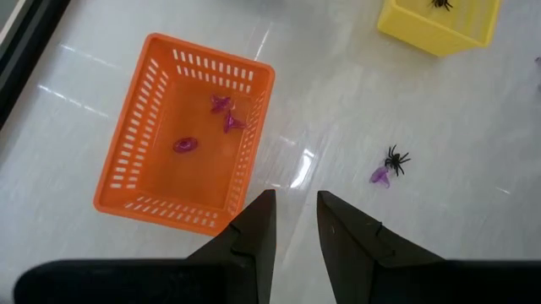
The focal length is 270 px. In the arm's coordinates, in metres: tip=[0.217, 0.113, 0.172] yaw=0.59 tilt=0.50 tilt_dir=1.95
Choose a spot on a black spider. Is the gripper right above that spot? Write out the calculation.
Black spider: pixel (393, 160)
Going straight down, the gripper lands at: (264, 197)
Gap right in the picture ~ 0.147 m
Gap up in the picture ~ 0.039 m
Picture right, in the arm's axes = (cos(yaw), sin(yaw)) = (cos(0.59), sin(0.59)) = (0.831, 0.556)
Picture up, in the arm's axes = (-sin(yaw), cos(yaw)) = (-0.556, 0.831)
Move = gap right * picture right + gap up * picture up = 0.147 * (0.831, 0.556) + 0.039 * (-0.556, 0.831) = (0.100, 0.114) m
New position = tip + move = (0.217, 0.113) + (0.100, 0.114) = (0.317, 0.227) m
Distance to move = sqrt(0.100**2 + 0.114**2) = 0.152 m
Lined up (within 0.02 m)? 0.152 >= 0.02, so no
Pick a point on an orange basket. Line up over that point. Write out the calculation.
Orange basket: pixel (167, 188)
Going straight down, the gripper lands at: (264, 197)
Gap right in the picture ~ -0.096 m
Gap up in the picture ~ 0.009 m
Picture right, in the arm's axes = (cos(yaw), sin(yaw)) = (cos(0.59), sin(0.59)) = (0.831, 0.556)
Picture up, in the arm's axes = (-sin(yaw), cos(yaw)) = (-0.556, 0.831)
Move = gap right * picture right + gap up * picture up = -0.096 * (0.831, 0.556) + 0.009 * (-0.556, 0.831) = (-0.085, -0.046) m
New position = tip + move = (0.217, 0.113) + (-0.085, -0.046) = (0.132, 0.067) m
Distance to move = sqrt((-0.085)**2 + (-0.046)**2) = 0.097 m
Lined up before moving (within 0.02 m)? 0.097 >= 0.02, so no
